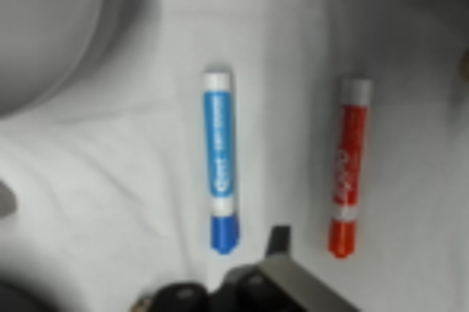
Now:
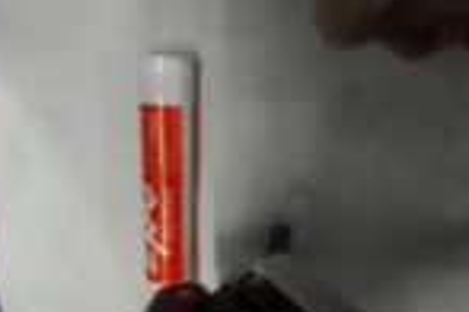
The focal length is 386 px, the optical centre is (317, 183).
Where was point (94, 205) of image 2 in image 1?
[301, 161]
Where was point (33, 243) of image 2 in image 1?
[264, 182]
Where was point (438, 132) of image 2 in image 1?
out of view
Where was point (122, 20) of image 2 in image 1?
[330, 55]
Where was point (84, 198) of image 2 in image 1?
[296, 157]
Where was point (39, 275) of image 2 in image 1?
[265, 200]
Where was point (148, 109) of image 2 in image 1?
[349, 108]
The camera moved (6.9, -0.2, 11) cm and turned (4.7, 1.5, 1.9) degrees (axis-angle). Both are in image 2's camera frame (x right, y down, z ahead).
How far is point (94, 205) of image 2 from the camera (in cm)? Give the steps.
Match in image 1: (301, 161)
Lens distortion: small
Corrected for the turn = (301, 161) rotated by (-4.7, -1.5, -1.9) degrees = (291, 193)
Disparity in x = 291 - 94 = 197 px
Pixels from centre = 291 - 317 = -26 px
Depth = (focal length · move right - pixels from centre · move ahead) / disparity = (386 · 6.9 - (-26) · 11) / 197 = (2663.4 - (-286)) / 197 = 2949.4 / 197 = 15.0 cm
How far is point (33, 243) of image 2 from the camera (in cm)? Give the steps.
Match in image 1: (264, 182)
Lens distortion: small
Corrected for the turn = (264, 182) rotated by (-4.7, -1.5, -1.9) degrees = (254, 216)
Disparity in x = 254 - 33 = 221 px
Pixels from centre = 254 - 317 = -63 px
Depth = (focal length · move right - pixels from centre · move ahead) / disparity = (386 · 6.9 - (-63) · 11) / 221 = (2663.4 - (-693)) / 221 = 3356.4 / 221 = 15.2 cm
